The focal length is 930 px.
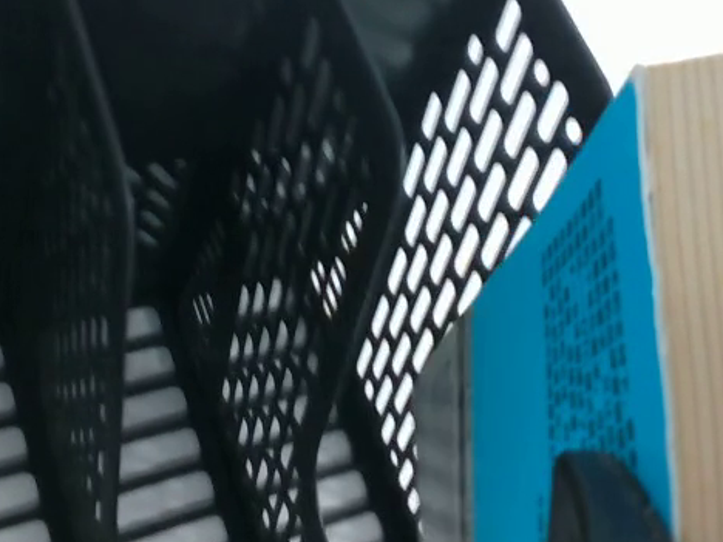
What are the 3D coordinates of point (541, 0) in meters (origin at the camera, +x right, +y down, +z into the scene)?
(0.061, -0.091, 0.319)

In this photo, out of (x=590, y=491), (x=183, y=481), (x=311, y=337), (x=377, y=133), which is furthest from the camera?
(x=183, y=481)

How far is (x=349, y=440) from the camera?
490 millimetres

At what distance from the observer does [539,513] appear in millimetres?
145

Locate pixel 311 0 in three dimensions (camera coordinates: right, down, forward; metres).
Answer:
(-0.015, -0.083, 0.288)

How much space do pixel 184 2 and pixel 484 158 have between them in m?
0.135

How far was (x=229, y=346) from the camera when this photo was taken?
415mm

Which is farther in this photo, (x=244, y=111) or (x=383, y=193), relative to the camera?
(x=244, y=111)

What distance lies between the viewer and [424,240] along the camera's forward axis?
0.413m

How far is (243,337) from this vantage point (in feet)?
1.311

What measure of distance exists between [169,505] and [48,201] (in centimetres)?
18.3

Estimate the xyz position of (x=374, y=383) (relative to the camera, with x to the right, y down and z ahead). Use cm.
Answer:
(0.7, 5.8, 47.4)

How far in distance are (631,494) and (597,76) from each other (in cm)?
23.0

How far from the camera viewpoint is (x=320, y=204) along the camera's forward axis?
12.49 inches

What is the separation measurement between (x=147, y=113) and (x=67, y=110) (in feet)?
0.244

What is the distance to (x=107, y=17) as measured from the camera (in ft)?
0.918

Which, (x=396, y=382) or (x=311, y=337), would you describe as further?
(x=396, y=382)

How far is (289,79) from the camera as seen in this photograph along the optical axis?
0.314 m

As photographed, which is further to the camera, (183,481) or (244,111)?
(183,481)

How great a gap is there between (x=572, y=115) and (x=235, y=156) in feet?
0.425

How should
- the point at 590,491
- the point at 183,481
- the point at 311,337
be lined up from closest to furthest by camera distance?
the point at 590,491 → the point at 311,337 → the point at 183,481

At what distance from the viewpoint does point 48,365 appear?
1.219 ft

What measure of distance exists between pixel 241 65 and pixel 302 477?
0.166 meters
